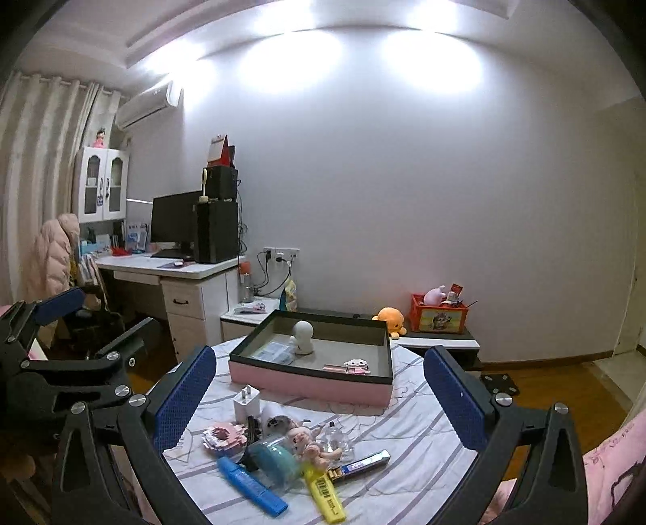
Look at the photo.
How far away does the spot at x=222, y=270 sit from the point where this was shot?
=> The range from the camera to the spot at x=222, y=270 is 1.39 meters.
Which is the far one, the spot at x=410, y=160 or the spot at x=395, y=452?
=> Of the spot at x=410, y=160 and the spot at x=395, y=452, the more remote from the camera is the spot at x=410, y=160.
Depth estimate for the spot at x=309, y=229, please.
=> Relative to the camera, the spot at x=309, y=229 sits at a depth of 1.54 meters.
